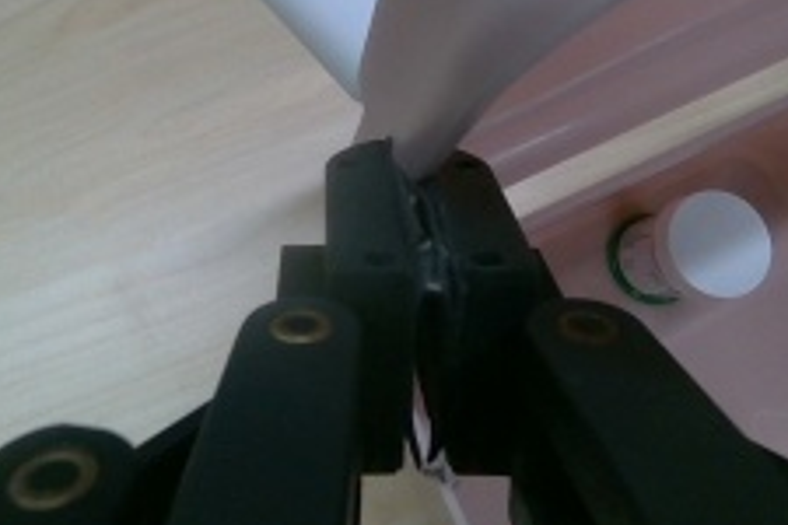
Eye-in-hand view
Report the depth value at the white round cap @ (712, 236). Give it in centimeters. about 28cm
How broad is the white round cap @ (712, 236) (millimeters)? about 39mm
